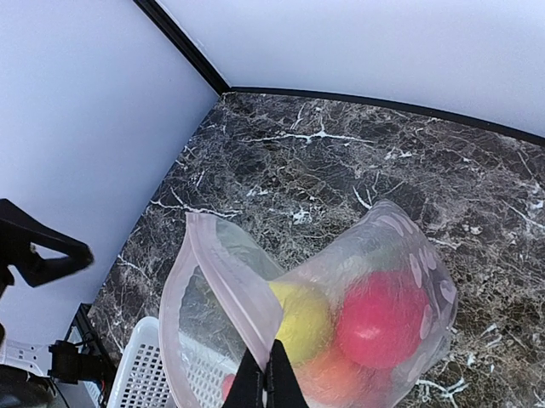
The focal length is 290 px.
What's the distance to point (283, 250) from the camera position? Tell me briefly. About 44.3cm.
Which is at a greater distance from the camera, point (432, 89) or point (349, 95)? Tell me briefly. Point (349, 95) is farther.
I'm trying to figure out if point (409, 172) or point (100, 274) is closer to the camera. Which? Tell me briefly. Point (409, 172).
